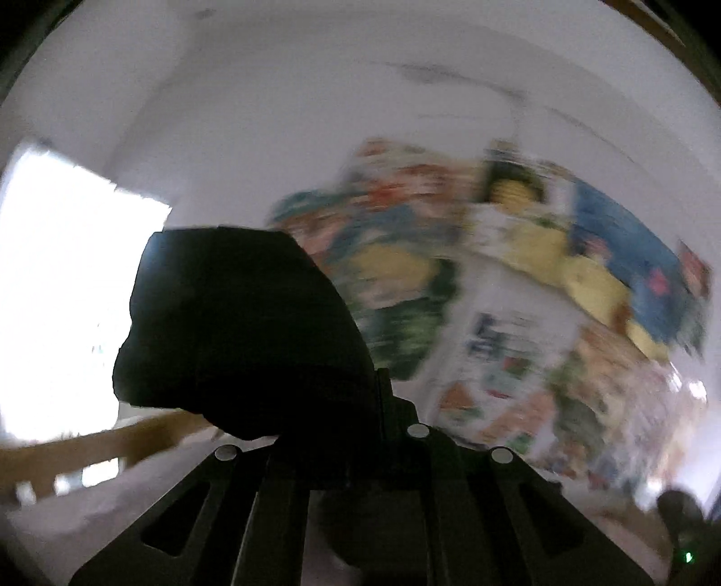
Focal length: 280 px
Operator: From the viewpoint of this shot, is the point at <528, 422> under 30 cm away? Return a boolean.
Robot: false
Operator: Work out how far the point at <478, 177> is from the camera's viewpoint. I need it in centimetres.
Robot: 56 cm from the camera.
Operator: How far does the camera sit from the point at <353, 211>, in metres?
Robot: Roughly 0.62 m.
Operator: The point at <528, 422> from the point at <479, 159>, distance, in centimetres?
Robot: Approximately 63 cm.
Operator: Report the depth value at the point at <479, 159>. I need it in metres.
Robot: Maybe 0.57 m.
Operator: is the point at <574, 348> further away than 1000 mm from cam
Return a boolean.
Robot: false
